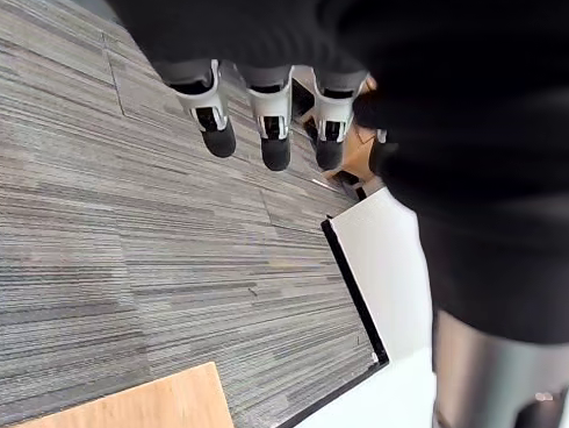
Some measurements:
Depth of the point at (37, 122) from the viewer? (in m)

Estimated at 0.806m.

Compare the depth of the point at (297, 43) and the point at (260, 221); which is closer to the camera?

the point at (297, 43)

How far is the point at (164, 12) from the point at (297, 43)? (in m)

Close to 0.026m.

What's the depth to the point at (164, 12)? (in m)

That's 0.071m.

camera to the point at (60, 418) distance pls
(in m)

Looks like 0.172m.

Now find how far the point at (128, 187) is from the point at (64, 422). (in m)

0.777m or so.

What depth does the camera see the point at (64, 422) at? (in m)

0.171m.

